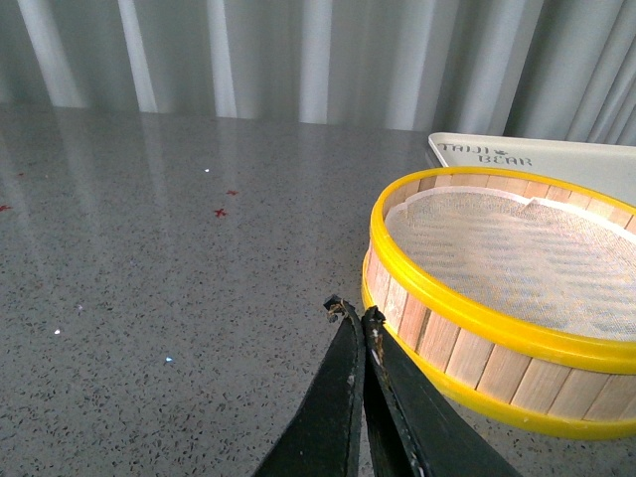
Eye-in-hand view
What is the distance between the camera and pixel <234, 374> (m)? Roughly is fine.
approximately 0.24m
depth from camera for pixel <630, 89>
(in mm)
approximately 646mm
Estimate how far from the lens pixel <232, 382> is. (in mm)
approximately 231mm
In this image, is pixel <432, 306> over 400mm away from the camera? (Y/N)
N
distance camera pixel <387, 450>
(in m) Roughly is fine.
approximately 0.07m
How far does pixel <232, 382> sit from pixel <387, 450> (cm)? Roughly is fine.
approximately 17cm
